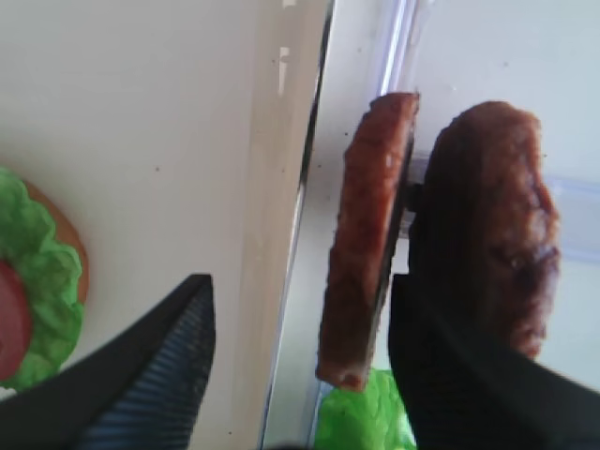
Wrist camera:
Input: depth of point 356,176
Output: 10.8cm
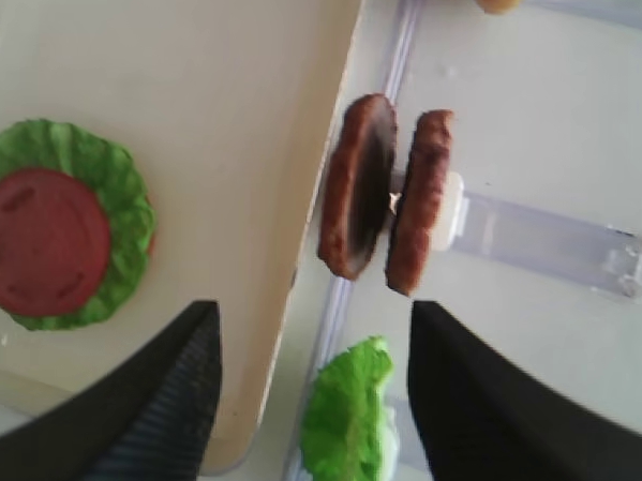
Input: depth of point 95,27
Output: 31.8cm
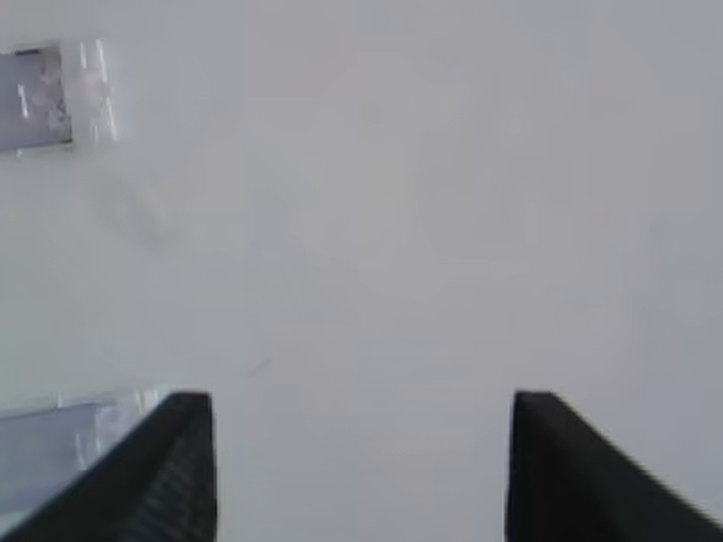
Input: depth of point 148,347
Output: 31.5cm
